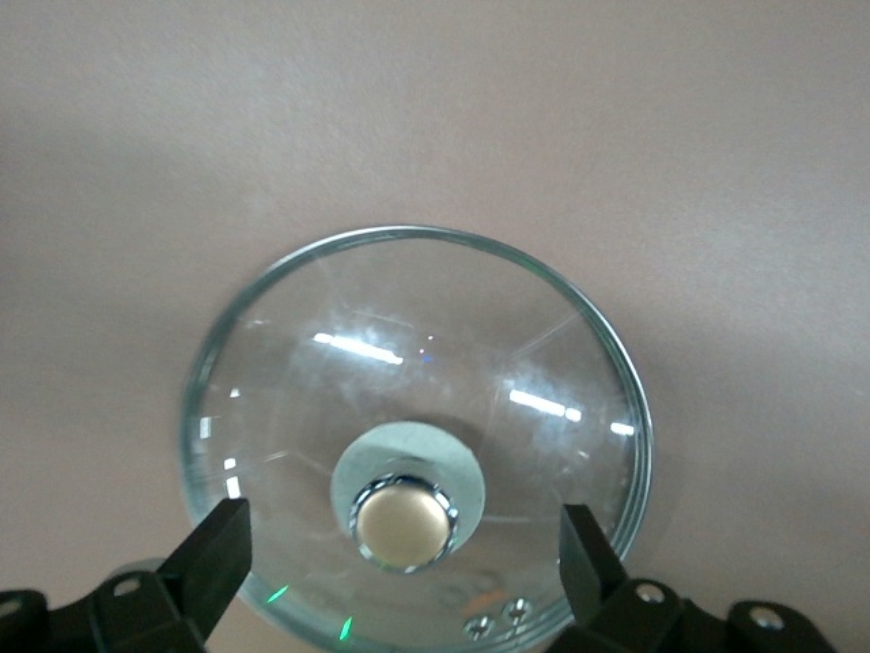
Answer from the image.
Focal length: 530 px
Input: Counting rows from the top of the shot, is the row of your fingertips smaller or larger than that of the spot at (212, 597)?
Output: Smaller
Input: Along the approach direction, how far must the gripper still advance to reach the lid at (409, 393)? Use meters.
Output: 0.105 meters
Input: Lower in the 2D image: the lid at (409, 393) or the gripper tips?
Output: The gripper tips
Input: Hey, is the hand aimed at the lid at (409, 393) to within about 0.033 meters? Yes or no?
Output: Yes
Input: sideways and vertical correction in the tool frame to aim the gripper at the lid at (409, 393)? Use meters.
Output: 0.005 meters left, 0.022 meters up
